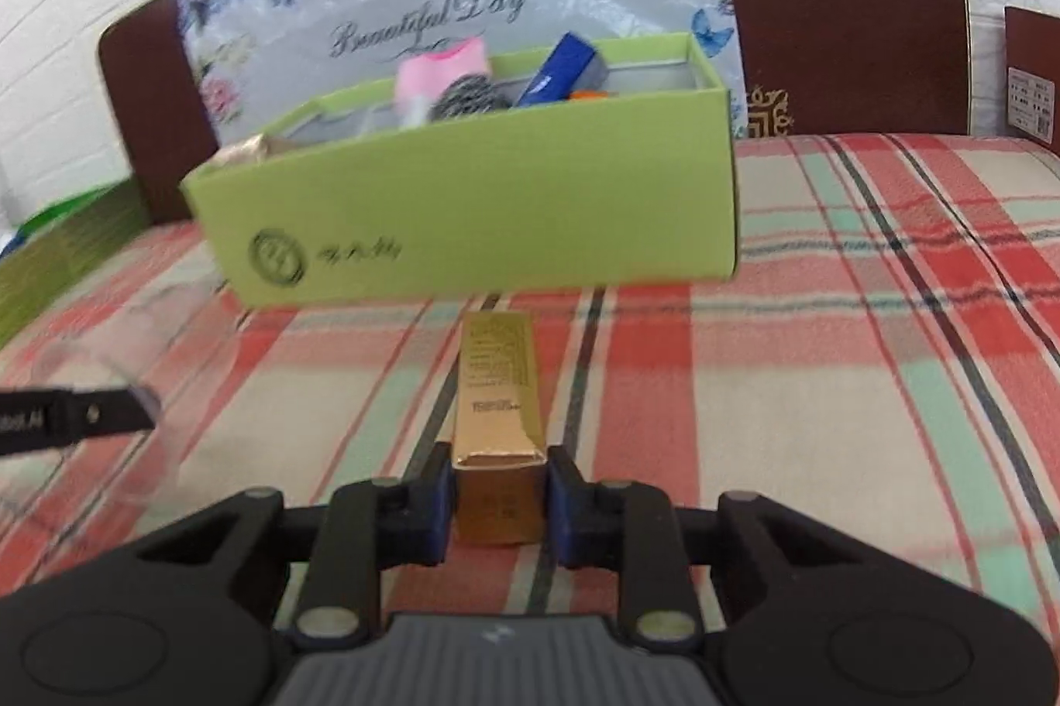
Q: Can you estimate how wide the box seen at <497, 439> actually is (cm)?
A: Maybe 2.1cm.
Q: How far back from the lens is the box seen at <497, 439> (cm)?
A: 13.0cm or so.
